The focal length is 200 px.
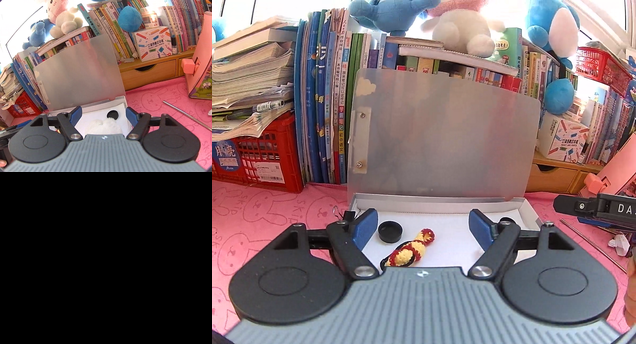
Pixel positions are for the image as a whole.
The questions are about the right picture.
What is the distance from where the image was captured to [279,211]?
0.252m

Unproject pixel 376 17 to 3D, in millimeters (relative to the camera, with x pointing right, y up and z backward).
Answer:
(-78, 244, -250)

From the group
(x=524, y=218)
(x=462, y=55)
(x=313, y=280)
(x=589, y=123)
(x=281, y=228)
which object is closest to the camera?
(x=313, y=280)

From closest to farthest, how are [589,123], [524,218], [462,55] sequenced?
[462,55]
[524,218]
[589,123]

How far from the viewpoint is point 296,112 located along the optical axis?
246 millimetres

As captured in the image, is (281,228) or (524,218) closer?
(281,228)

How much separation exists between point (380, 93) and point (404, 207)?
0.175m

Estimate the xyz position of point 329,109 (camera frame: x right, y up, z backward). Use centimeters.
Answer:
(-14.2, 8.6, -26.7)

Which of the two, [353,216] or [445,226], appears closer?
[353,216]

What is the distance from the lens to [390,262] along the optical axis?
19.5 centimetres

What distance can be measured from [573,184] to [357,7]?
2.009ft

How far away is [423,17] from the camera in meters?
0.326

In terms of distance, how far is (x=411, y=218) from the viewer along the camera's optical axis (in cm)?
29.7

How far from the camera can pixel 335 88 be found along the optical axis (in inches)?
10.05

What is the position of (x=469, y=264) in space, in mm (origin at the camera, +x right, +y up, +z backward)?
(61, -131, -238)

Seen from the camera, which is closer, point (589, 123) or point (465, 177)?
point (465, 177)

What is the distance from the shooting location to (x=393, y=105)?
0.281 meters

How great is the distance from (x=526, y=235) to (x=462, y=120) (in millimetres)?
239

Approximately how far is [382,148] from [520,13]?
413 mm

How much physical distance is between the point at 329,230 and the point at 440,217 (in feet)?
0.785

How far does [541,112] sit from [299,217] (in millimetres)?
514

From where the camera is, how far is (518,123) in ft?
1.016

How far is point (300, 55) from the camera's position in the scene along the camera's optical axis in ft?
0.677
